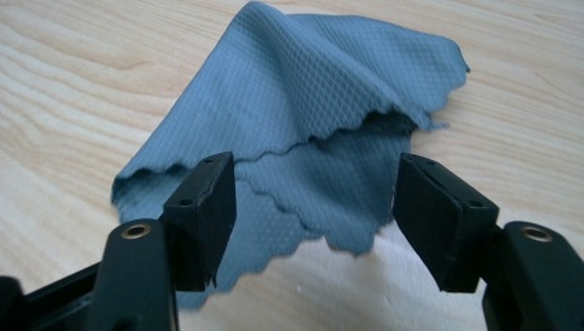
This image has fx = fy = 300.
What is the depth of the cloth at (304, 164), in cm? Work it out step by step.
True size: about 11.9 cm
Edge pixels: (192, 81), (384, 224)
Apparent size = sqrt((384 - 192)^2 + (224 - 81)^2) = 239 px
Distance = focal length * true size / apparent size = 300 * 11.9 / 239 = 14.9 cm
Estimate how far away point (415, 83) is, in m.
0.15
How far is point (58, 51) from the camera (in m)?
0.19
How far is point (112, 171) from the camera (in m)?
0.14
